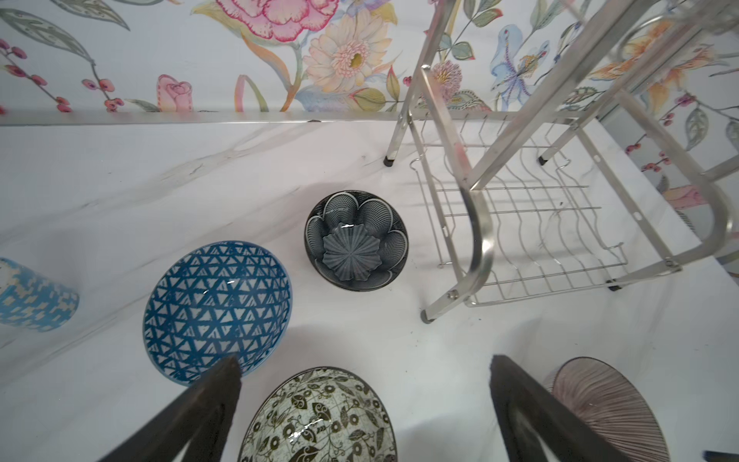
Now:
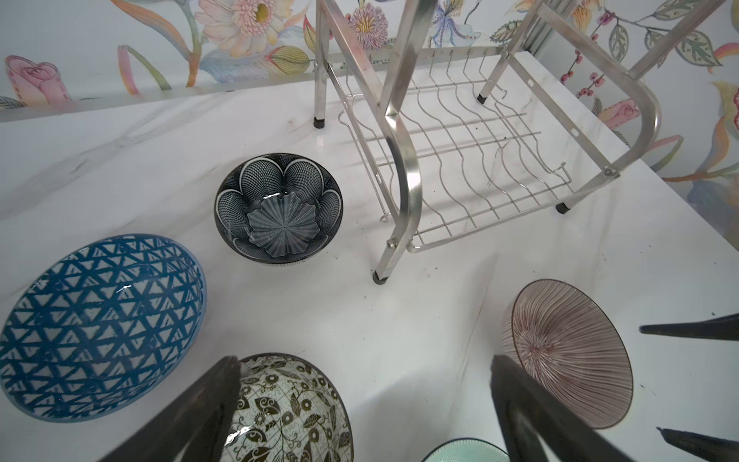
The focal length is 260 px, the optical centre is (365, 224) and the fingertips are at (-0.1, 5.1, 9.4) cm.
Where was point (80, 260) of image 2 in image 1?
[202, 254]
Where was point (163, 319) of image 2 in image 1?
[246, 314]
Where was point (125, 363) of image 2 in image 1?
[216, 345]
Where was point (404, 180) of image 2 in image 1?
[479, 245]
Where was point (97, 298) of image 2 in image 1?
[203, 286]
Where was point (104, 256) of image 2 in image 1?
[217, 255]
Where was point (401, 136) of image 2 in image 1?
[480, 205]
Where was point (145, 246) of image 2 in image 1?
[247, 252]
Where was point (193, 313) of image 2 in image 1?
[272, 315]
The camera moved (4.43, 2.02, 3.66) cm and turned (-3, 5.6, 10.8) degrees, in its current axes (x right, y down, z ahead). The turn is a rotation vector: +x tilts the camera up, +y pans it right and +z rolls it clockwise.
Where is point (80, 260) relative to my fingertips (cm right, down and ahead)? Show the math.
In image 1: (202, 254)
Lens distortion: small
With the camera's turn undone = (202, 254) rotated by (3, -5.6, -10.8) degrees = (174, 276)
Shift in x = 174 - 80 = 94 px
Pixels from centre = 174 - 365 = -191 px
Depth = (focal length * move right - pixels from centre * move ahead) / shift = (260 * 4.43 - (-191) * 3.66) / 94 = (1151.8 - (-699.06)) / 94 = 1850.86 / 94 = 19.7 cm
Right of the camera: about -21.7 cm
Down from the camera: about 2.6 cm
Offset = (right, down, depth) - fingertips = (-21.7, 2.6, 19.7) - (-0.1, 5.1, 9.4) = (-21.6, -2.5, 10.3) cm
Between the fingers? no
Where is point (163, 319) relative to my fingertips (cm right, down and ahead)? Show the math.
In image 1: (246, 314)
Lens distortion: small
With the camera's turn undone = (246, 314) rotated by (3, -5.6, -10.8) degrees = (235, 326)
Shift in x = 235 - 163 = 72 px
Pixels from centre = 235 - 365 = -130 px
Depth = (focal length * move right - pixels from centre * move ahead) / shift = (260 * 4.43 - (-130) * 3.66) / 72 = (1151.8 - (-475.8)) / 72 = 1627.6 / 72 = 22.6 cm
Right of the camera: about -17.7 cm
Down from the camera: about 7.8 cm
Offset = (right, down, depth) - fingertips = (-17.7, 7.8, 22.6) - (-0.1, 5.1, 9.4) = (-17.6, 2.7, 13.2) cm
Between the fingers? no
